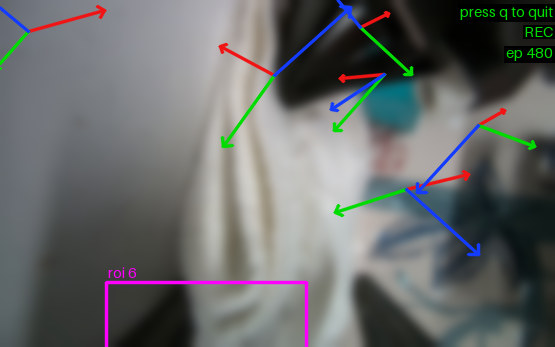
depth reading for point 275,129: 97 mm.
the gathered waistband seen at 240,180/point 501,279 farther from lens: Point 501,279.
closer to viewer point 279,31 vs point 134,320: Point 134,320.
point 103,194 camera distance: 60 mm.
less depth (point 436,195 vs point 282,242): Point 282,242.
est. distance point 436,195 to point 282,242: 571 mm.
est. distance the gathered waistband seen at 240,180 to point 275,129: 32 mm.
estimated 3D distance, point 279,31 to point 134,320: 133 mm.
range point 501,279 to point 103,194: 704 mm.
